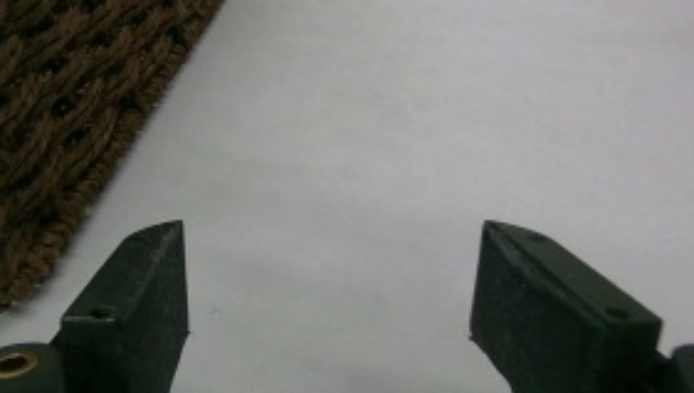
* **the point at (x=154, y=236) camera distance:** 3.4 in
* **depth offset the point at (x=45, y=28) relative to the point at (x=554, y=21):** -5.1 in
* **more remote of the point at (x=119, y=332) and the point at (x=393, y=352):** The point at (x=393, y=352)
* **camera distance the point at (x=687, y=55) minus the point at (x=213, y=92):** 1.4 in
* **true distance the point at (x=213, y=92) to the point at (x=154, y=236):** 5.0 in
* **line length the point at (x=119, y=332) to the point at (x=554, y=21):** 9.6 in
